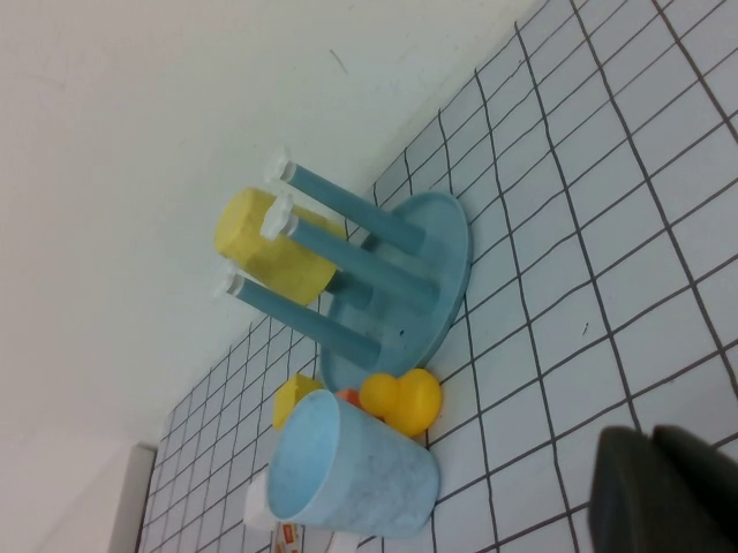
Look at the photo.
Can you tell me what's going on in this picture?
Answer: A tilted view shows a blue stand with upright posts and a yellow cup hung on it, next to a light-blue cup and some small yellow objects on a white surface with a grid of lines, with a dark shape at the lower right corner.
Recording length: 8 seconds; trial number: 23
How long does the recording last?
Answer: 8 seconds
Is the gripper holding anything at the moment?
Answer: No, nothing that can be seen
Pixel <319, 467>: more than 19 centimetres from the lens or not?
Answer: yes
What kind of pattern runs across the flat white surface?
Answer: A grid of dark lines
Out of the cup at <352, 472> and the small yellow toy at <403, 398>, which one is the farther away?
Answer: small yellow toy
